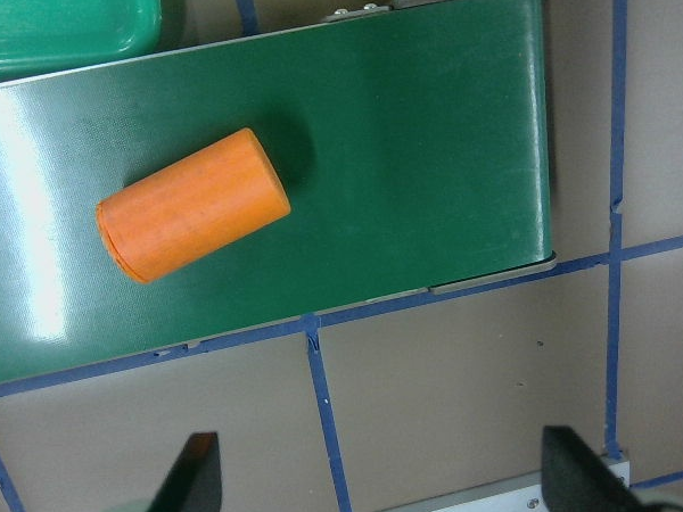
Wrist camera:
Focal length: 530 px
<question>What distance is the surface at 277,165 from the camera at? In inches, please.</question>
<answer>10.7 in</answer>
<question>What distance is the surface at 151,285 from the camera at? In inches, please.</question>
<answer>11.2 in</answer>
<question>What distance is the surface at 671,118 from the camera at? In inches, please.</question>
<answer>14.6 in</answer>
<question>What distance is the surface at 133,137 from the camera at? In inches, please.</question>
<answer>10.2 in</answer>
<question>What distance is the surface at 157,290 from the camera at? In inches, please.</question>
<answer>11.3 in</answer>
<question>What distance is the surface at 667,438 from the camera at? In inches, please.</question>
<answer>18.7 in</answer>
